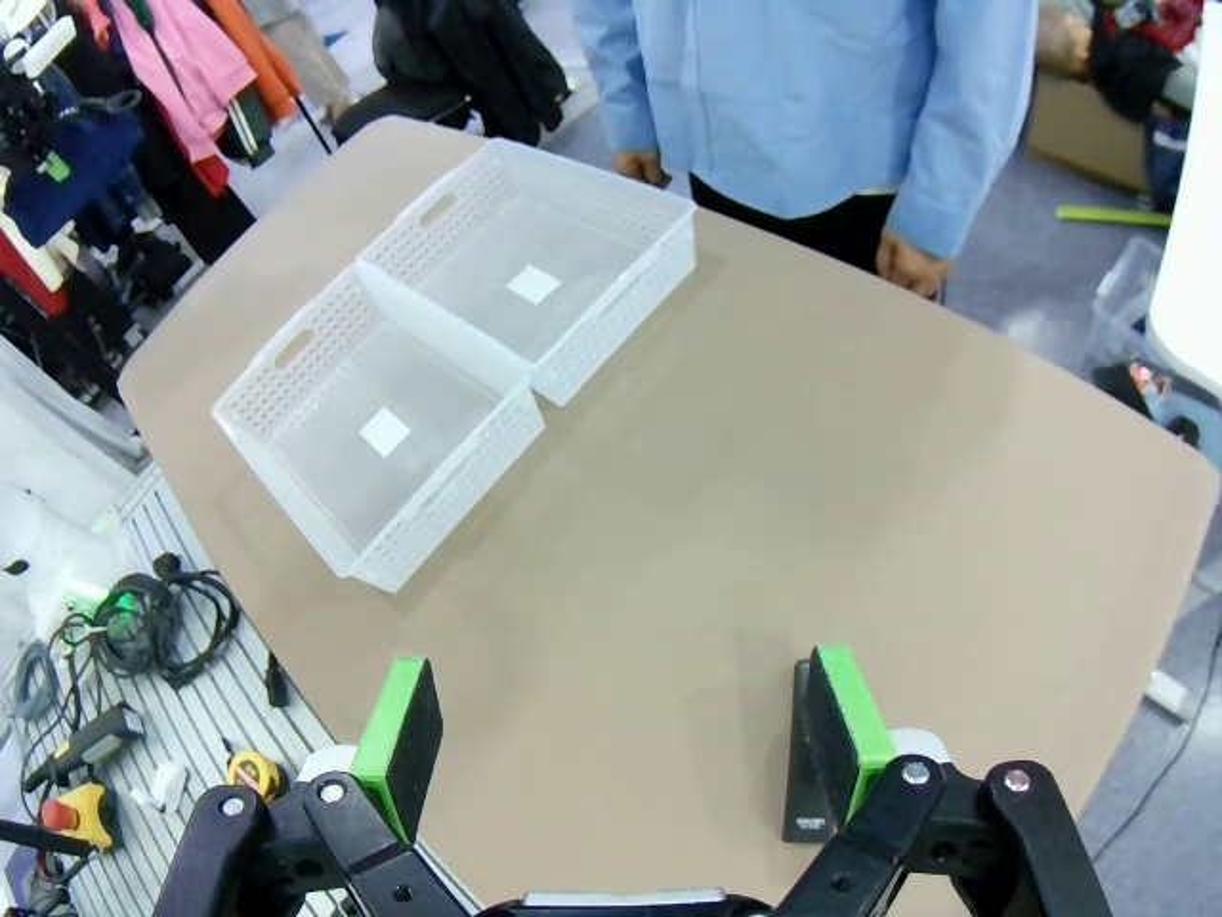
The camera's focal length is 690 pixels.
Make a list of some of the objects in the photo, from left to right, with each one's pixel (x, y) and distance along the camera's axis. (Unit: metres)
- coiled black cable: [134, 631], 0.764 m
- pink garment: [193, 69], 1.413 m
- yellow tape measure: [251, 768], 0.610 m
- orange garment: [275, 83], 1.629 m
- white plastic basket: [377, 421], 0.647 m
- black jacket: [487, 50], 1.932 m
- white plastic basket: [558, 260], 0.687 m
- cardboard box: [1072, 127], 1.580 m
- clear plastic bin: [1123, 297], 1.420 m
- black jacket: [1131, 69], 1.281 m

